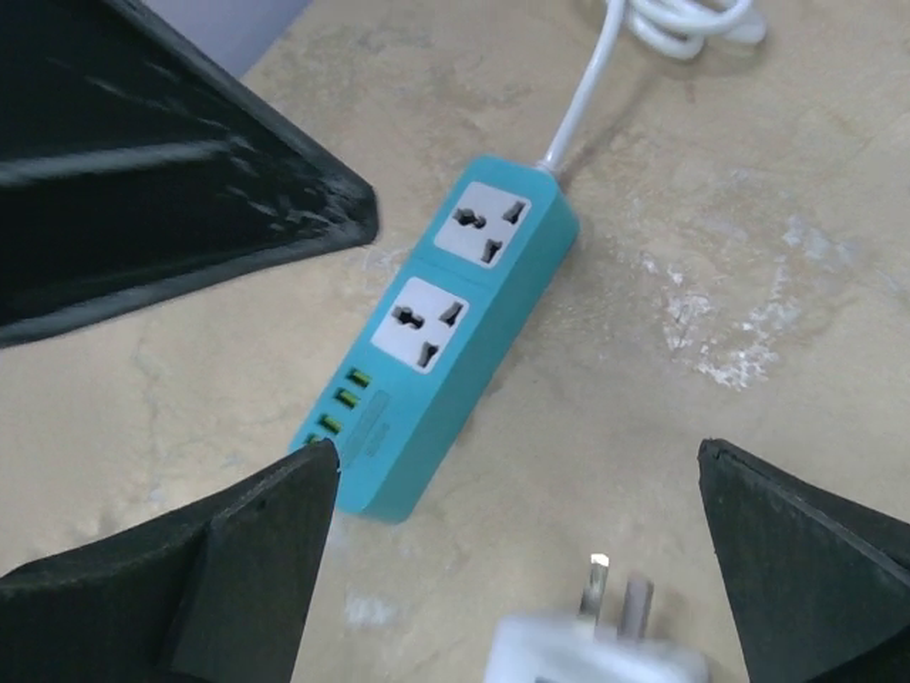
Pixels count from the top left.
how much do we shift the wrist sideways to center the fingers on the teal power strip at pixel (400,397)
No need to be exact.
Around 5 centimetres to the left.
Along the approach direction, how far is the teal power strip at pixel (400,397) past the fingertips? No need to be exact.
I'd say 7 centimetres.
